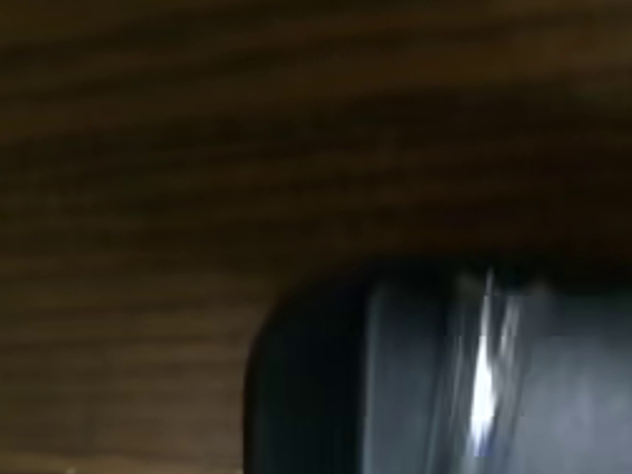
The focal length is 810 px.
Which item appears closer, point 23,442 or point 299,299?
point 299,299

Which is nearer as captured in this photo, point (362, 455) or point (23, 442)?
point (362, 455)

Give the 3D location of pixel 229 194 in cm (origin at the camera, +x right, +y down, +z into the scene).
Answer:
(-1.6, -0.8, 16.4)

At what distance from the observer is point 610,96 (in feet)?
0.468

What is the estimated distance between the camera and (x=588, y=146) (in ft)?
0.476

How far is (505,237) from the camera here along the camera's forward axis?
152mm

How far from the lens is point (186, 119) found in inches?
6.41

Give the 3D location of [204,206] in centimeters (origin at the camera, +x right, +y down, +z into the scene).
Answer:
(-2.1, -0.6, 16.5)

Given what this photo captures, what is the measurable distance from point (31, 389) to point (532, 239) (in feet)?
0.363

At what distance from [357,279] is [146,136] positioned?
0.164 feet

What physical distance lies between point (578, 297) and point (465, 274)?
22 millimetres

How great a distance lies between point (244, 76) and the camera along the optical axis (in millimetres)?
158

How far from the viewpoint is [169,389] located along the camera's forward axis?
6.89 inches

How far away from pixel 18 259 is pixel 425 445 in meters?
0.092

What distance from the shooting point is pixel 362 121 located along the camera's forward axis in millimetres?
155

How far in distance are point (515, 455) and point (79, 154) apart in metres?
0.105

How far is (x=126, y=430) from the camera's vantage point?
0.589 feet

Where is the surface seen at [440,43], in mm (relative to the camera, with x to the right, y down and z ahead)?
(23, -36, 148)

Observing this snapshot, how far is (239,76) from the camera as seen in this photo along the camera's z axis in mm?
159

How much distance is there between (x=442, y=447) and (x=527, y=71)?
7.5 centimetres
